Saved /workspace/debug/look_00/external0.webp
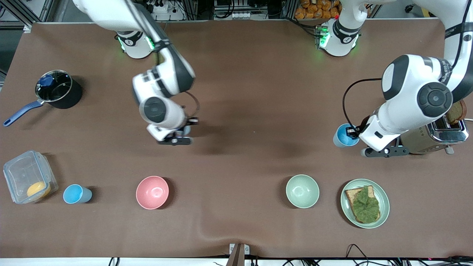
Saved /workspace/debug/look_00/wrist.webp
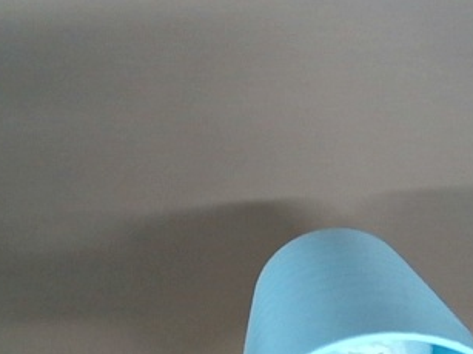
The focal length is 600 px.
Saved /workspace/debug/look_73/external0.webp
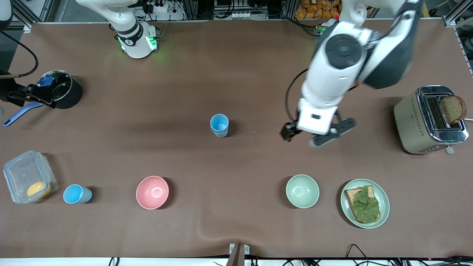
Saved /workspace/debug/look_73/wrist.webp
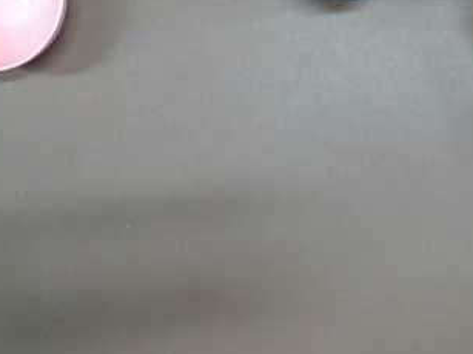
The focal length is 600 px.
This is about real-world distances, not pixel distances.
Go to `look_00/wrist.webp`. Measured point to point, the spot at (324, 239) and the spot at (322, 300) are 0.059 m apart.
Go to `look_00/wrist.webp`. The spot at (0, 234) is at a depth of 0.270 m.
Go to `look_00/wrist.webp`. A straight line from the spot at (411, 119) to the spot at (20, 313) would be 0.199 m long.
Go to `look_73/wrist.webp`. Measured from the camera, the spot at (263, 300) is 0.580 m away.
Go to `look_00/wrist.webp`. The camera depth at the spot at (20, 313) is 0.284 m.
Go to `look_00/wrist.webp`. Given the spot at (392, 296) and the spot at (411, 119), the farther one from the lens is the spot at (411, 119).
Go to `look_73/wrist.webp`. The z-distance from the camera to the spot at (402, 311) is 0.572 m.
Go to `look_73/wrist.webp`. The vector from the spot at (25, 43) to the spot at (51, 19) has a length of 0.034 m.
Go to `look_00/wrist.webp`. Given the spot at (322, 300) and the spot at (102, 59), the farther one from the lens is the spot at (102, 59).
